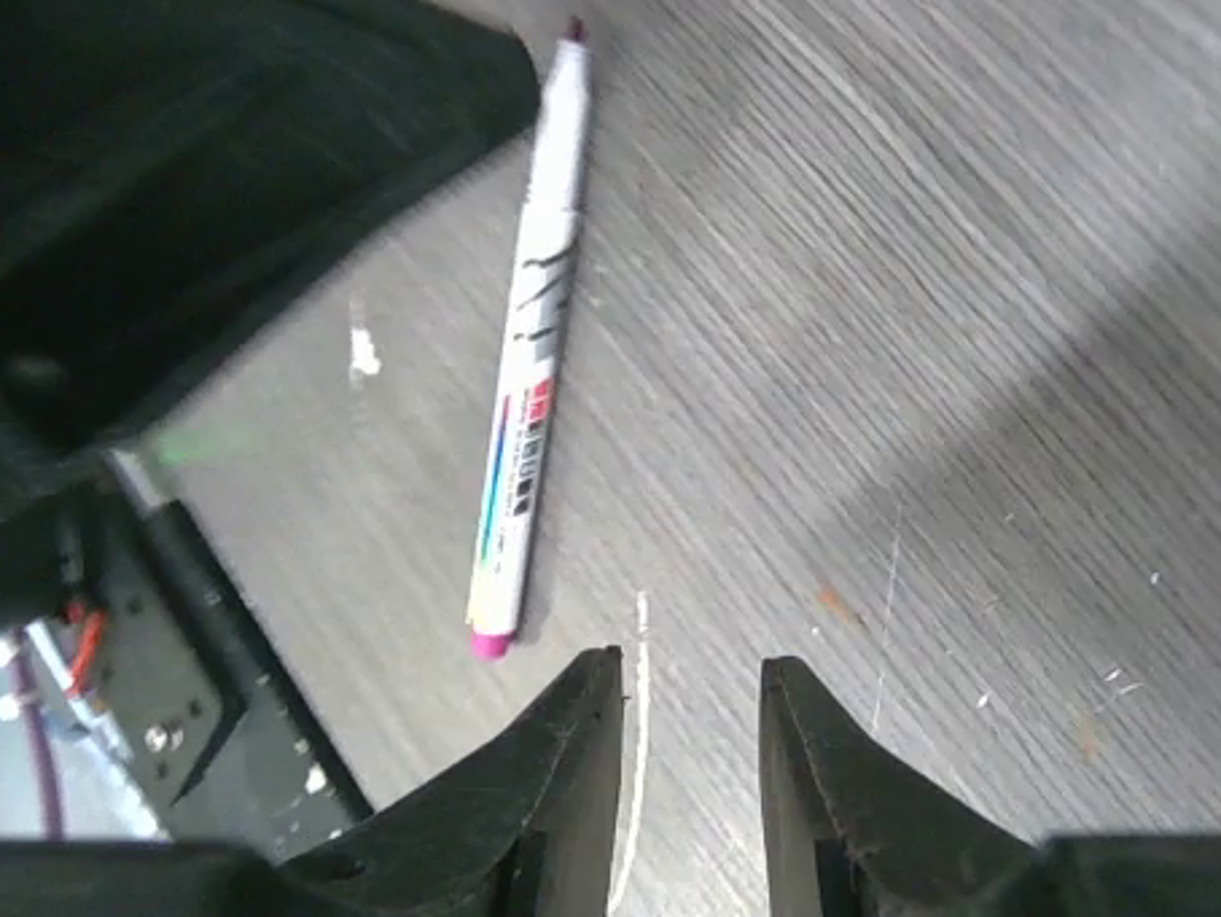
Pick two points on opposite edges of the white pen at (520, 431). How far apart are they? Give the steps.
Real span ≈ 13.7 cm
Endpoints: (489, 658), (577, 19)
Apparent span = √((577 - 489)² + (658 - 19)²) = 645 px
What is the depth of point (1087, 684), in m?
0.166
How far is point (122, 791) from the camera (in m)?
0.384
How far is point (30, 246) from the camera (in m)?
0.107
